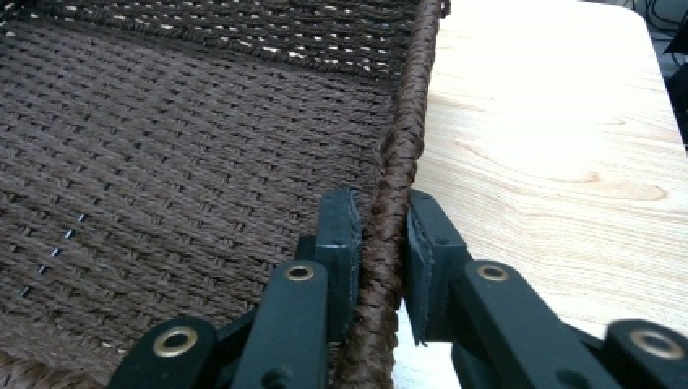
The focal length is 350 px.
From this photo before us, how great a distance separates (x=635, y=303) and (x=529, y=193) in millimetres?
81

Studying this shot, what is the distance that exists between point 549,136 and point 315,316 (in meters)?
0.260

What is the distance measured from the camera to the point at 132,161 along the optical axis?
0.227 m

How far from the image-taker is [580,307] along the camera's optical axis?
19.1 cm

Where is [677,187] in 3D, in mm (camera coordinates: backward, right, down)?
(-234, 223, -5)

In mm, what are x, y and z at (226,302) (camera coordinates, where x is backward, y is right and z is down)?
(-176, -59, 54)

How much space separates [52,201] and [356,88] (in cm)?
20.6

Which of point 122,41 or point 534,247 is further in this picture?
point 122,41

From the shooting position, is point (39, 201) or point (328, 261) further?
point (39, 201)

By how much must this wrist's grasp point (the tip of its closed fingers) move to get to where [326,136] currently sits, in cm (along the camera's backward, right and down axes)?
(-12.0, -2.0, -4.4)

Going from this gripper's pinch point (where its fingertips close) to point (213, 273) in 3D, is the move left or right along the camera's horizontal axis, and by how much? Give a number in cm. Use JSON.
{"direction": "left", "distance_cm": 7.7}

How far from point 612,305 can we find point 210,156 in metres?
0.250

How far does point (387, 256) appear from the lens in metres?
0.090

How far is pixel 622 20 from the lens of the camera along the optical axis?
341 millimetres

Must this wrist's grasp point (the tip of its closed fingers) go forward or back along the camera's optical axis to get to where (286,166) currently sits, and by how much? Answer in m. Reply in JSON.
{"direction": "forward", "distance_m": 0.108}

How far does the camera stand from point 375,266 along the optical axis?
8.8cm

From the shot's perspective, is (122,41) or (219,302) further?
(122,41)

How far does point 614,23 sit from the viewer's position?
33.7 cm

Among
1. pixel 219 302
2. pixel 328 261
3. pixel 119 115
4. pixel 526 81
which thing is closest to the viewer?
pixel 328 261

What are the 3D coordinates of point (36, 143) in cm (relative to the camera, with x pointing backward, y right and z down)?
(-23.6, -20.7, -3.4)

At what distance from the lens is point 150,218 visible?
20.4cm

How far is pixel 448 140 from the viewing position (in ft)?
0.843

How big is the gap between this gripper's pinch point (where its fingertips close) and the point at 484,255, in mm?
125

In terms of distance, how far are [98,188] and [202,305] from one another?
0.108 m

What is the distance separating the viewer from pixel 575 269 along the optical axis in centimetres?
20.2

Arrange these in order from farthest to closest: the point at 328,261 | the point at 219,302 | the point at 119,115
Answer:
the point at 119,115, the point at 219,302, the point at 328,261

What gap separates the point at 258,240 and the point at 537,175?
188 millimetres
